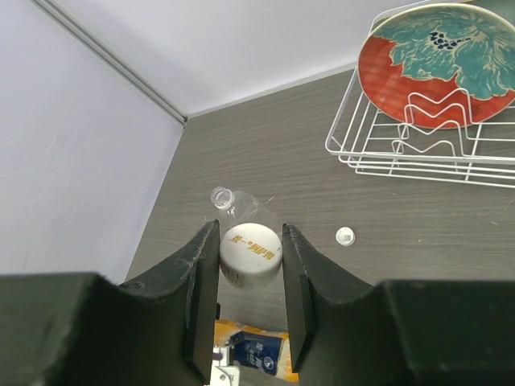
Q1. The plate at (433,50) left of the gripper?
A1. no

Q2. How far is it, along the gripper's heading, from the fingertips to the bottle at (238,207)? [centimeters] A rough figure will do.
A2. 20 cm

Q3. How much reach is still needed along the approach axis to get level with the plate at (433,50)? [centimeters] A rough figure will do.
A3. 34 cm

Q4. Before grasping the bottle at (238,207), should you move the gripper right?
A4. no

Q5. Is 3.1 cm more than the distance from the fingertips to the white cap at (251,248)?
A5. yes

